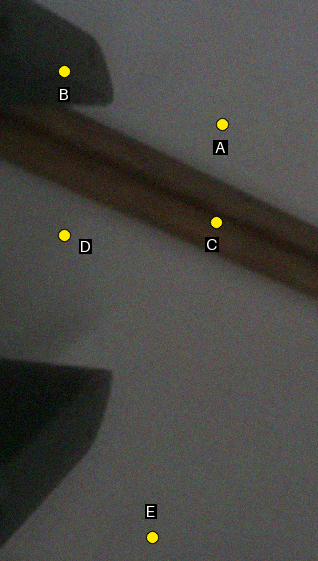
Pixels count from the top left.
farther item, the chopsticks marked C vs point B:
chopsticks marked C
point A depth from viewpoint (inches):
4.9
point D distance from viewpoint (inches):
4.7
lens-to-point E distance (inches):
5.0
